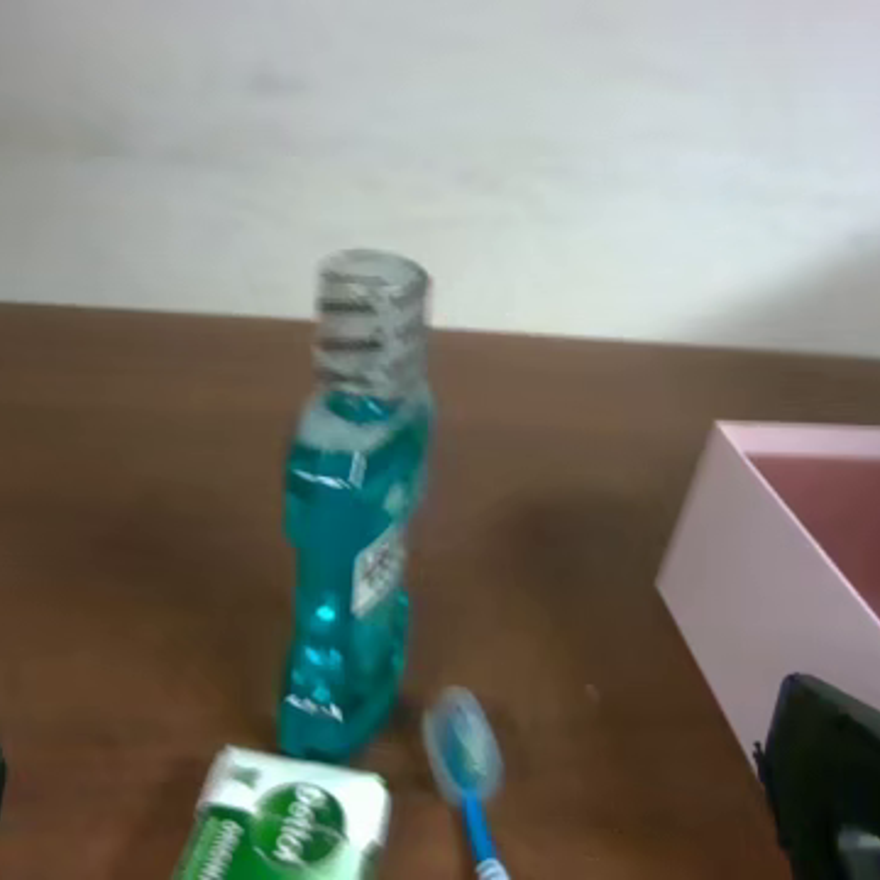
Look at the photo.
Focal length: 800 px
Question: what correction lines the end effector up with the green-and-white soap pack near column 294, row 815? horizontal and vertical
(in centimeters) Tell me briefly.
Answer: Just 2.8 cm to the left and 12.8 cm down.

Question: Distance of the teal mouthwash bottle near column 365, row 431 from the gripper fingertips (centimeters)? Answer in a sentence.
Answer: It's 13.4 cm.

Question: Tell me the sideways distance I'd have to cover to line up with the toothbrush near column 455, row 732. (in centimeters) Tell me briefly.
Answer: 2.3 cm to the right, more or less.

Question: Along the direction of approach, how far does the toothbrush near column 455, row 732 lie ahead of the tips (centimeters)? Tell me briefly.
Answer: Something like 13.3 cm.

Question: Depth reading at the green-and-white soap pack near column 294, row 815 (centimeters)? Answer in a sentence.
Answer: Its depth is about 23.2 cm.

